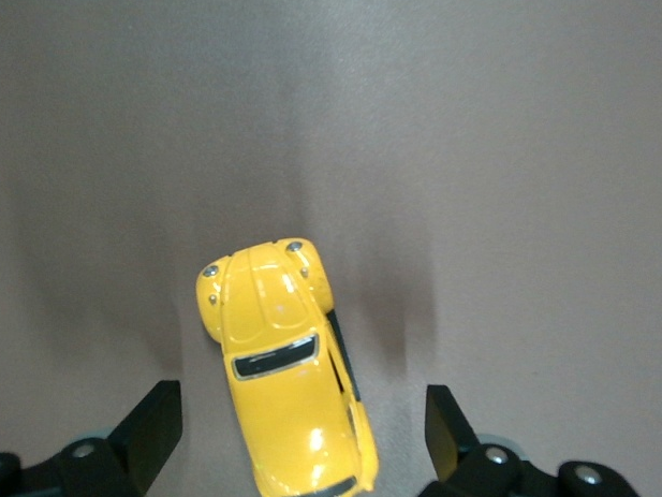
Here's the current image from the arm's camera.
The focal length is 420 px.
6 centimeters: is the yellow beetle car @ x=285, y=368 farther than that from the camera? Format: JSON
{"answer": true}
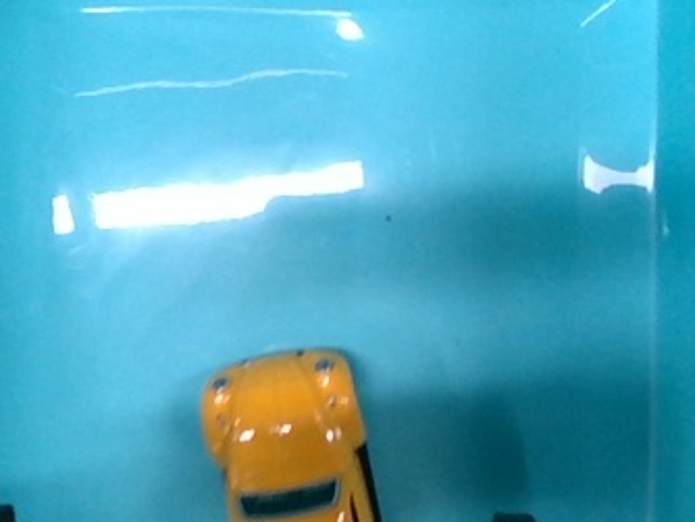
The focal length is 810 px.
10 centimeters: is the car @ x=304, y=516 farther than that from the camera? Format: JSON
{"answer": true}
